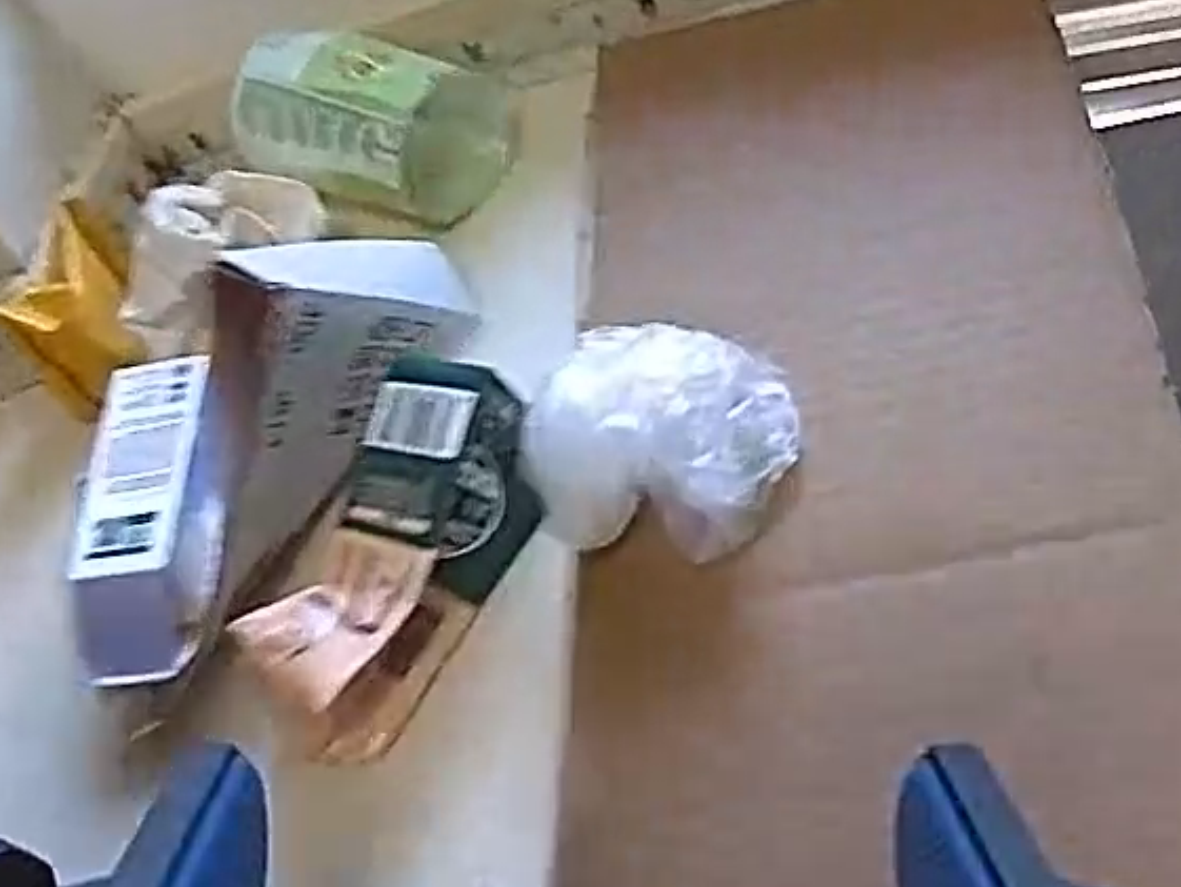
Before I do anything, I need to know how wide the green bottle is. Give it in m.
approx. 0.059 m

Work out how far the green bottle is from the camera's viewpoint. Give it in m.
approx. 0.441 m

